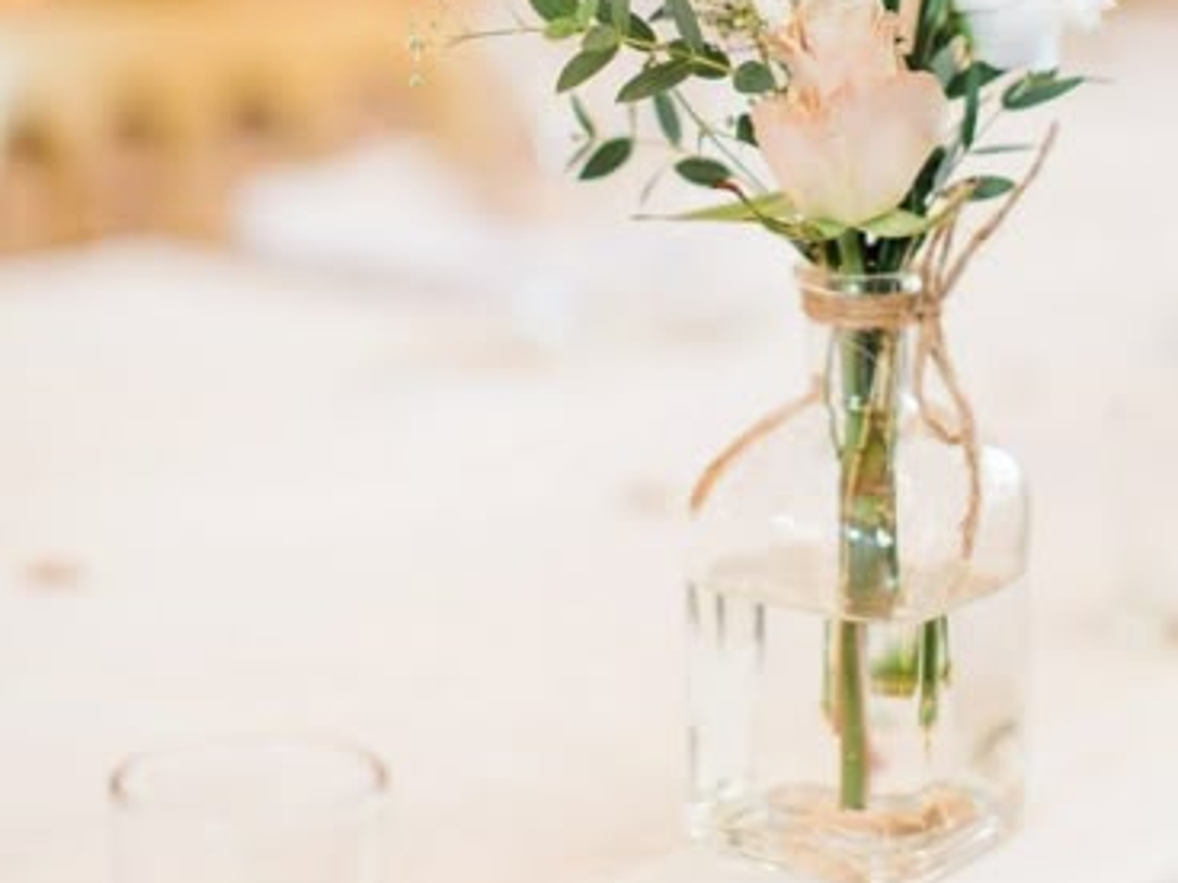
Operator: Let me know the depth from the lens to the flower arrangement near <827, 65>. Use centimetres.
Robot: 85.2 cm
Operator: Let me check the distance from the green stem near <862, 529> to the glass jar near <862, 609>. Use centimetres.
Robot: 1.7 cm
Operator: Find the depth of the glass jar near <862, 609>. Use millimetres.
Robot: 896 mm
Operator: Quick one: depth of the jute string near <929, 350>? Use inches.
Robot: 35.7 in
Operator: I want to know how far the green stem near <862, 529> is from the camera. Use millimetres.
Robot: 900 mm
